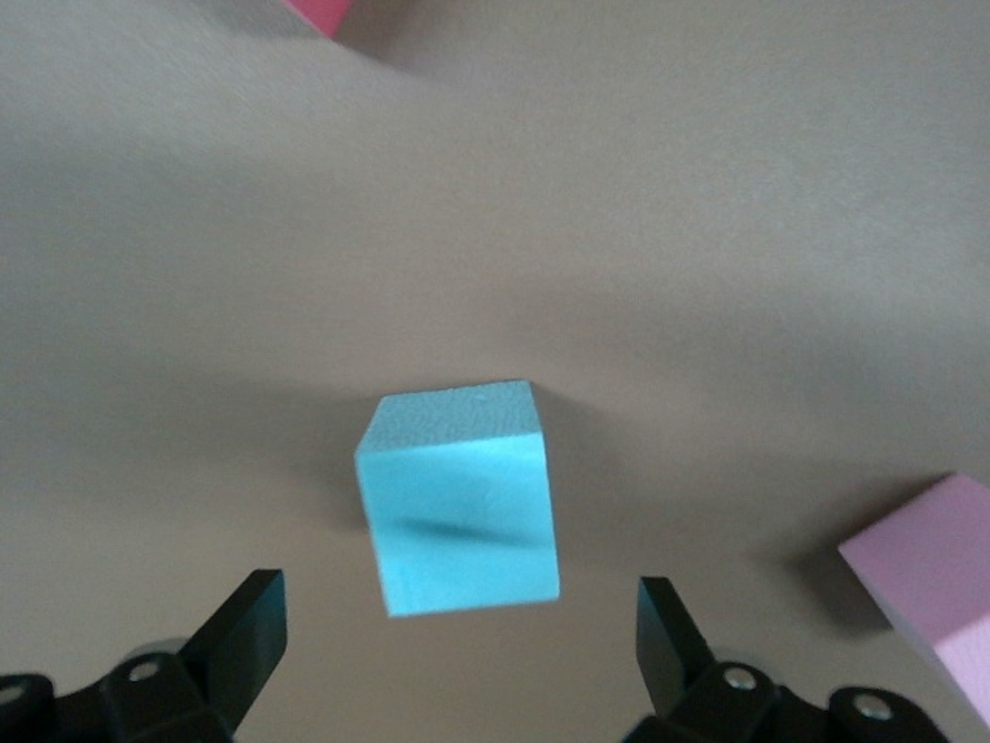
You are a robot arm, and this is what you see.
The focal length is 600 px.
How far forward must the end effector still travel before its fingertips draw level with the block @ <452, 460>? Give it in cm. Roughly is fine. 2 cm
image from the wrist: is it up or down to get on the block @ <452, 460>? up
